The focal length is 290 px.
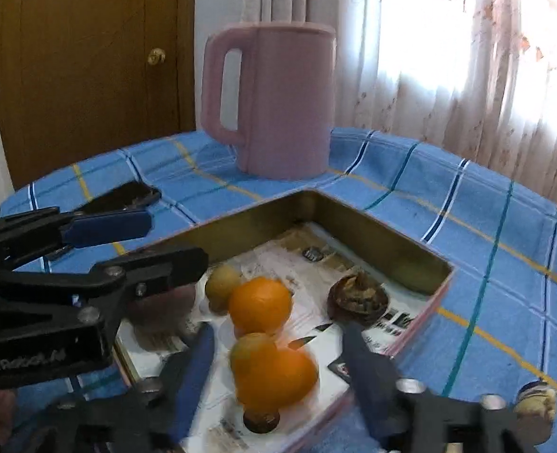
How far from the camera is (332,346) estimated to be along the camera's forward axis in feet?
0.555

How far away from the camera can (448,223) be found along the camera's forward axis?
1.004ft

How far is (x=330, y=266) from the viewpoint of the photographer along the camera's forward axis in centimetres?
23.8

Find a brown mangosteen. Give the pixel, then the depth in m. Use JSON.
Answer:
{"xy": [359, 301], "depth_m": 0.176}

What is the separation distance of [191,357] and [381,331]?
13.6cm

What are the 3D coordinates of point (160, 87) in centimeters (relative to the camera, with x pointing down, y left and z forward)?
(-50.3, 41.3, 89.6)

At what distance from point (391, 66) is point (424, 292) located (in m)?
1.052

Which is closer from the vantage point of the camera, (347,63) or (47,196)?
(47,196)

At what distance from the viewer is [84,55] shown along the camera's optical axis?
68.1cm

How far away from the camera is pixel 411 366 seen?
0.512 feet

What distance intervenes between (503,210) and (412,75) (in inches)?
38.00

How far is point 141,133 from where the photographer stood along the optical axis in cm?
93.8

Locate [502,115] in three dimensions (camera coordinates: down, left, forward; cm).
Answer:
(-59.5, -113.2, 108.5)

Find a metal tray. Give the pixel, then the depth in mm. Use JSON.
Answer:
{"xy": [402, 254], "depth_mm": 205}

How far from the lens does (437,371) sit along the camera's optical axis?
0.150 metres

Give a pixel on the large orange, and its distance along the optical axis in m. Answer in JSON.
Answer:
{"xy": [276, 377], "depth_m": 0.112}

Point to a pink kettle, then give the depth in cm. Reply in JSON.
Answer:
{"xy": [273, 101], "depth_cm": 34.8}

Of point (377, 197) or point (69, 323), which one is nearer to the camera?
point (69, 323)

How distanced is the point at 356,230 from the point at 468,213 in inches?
7.41

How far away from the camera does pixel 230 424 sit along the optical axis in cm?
12.3

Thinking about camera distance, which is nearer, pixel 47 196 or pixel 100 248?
pixel 100 248
